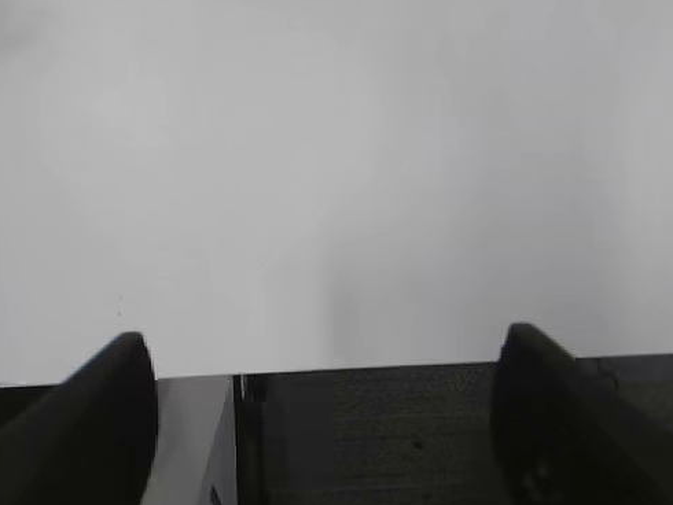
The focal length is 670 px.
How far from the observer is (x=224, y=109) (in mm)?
254

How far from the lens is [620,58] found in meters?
0.255

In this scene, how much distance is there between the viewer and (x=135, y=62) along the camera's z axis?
0.249 meters

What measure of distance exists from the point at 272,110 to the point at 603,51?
4.97 inches

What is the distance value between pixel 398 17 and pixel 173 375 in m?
0.166

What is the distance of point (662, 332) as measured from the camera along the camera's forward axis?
0.922ft

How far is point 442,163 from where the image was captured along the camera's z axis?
0.262 metres

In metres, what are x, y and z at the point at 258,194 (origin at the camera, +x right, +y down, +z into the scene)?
(-0.030, -0.023, 0.262)

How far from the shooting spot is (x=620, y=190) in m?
0.266

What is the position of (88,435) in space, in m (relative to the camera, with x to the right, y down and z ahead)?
(-0.032, 0.024, 0.088)

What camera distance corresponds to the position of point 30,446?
8.2cm

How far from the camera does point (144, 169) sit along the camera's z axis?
0.258m

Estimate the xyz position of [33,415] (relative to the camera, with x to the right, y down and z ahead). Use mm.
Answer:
(-40, 21, 89)

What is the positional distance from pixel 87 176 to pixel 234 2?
86mm

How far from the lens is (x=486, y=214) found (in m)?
0.267

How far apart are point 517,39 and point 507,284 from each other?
9.5 centimetres

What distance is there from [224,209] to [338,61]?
71 mm

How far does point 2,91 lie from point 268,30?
0.101 m
